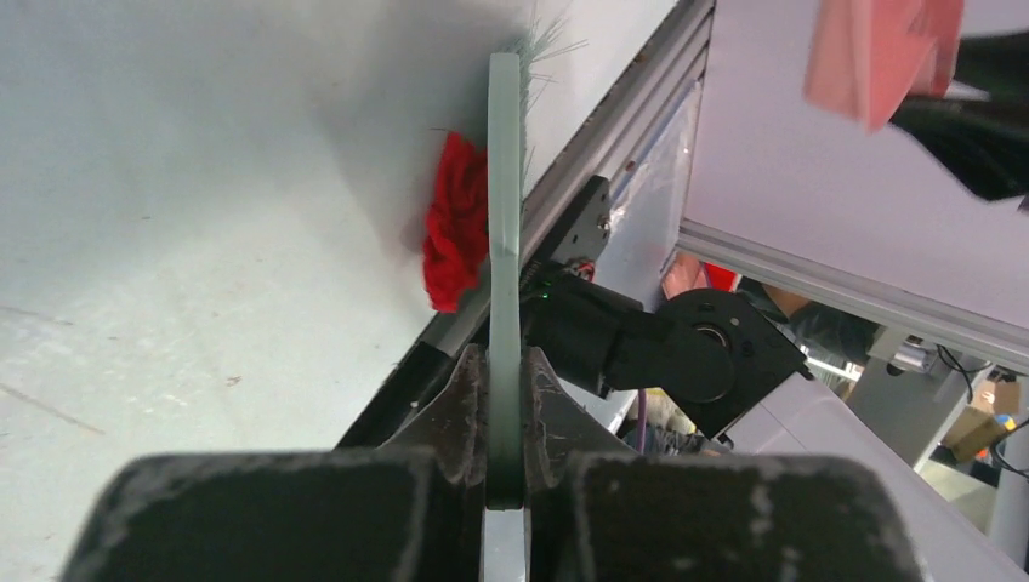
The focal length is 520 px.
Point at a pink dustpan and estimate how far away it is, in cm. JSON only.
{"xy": [883, 45], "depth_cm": 21.2}
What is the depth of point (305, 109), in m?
0.15
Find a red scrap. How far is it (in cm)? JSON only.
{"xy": [455, 247], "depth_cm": 22.1}
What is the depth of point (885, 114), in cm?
20.4
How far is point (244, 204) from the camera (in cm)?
14.7
